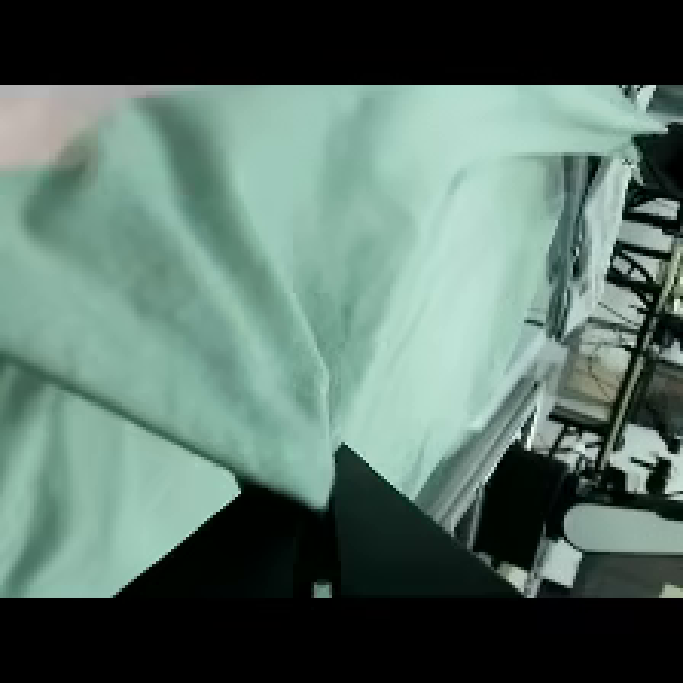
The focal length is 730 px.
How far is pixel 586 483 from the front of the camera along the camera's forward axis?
81.9 centimetres

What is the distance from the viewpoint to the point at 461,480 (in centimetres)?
73.4

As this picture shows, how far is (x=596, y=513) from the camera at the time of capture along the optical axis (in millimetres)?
793

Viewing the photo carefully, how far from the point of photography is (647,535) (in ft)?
2.560

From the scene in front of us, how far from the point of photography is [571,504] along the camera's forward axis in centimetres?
80.2

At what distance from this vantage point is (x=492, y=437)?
0.793m

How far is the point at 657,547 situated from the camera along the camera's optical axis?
779 mm

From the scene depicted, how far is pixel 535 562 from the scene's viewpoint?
0.822m

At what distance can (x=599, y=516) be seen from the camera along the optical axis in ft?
2.601

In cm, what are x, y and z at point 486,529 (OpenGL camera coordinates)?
(19.3, -20.2, -84.0)
